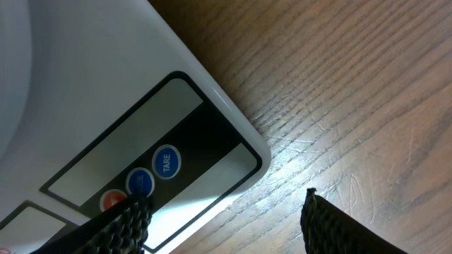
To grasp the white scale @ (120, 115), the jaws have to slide left.
